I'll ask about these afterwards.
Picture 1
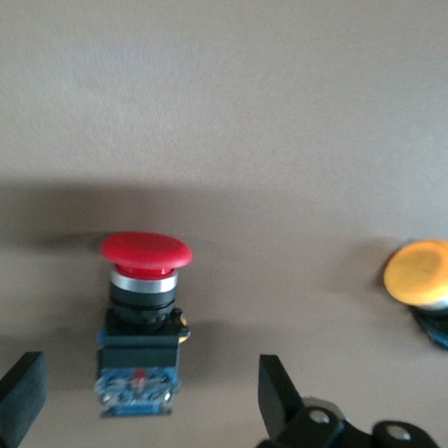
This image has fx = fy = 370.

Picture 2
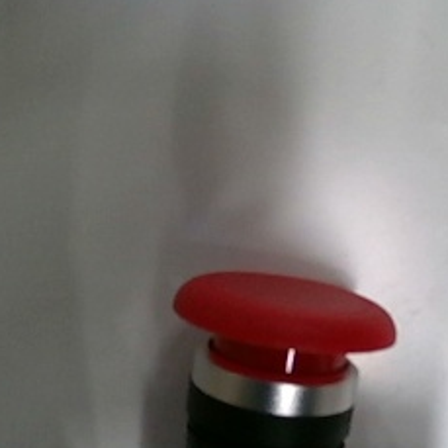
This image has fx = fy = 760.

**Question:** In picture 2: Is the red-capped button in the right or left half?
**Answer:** right

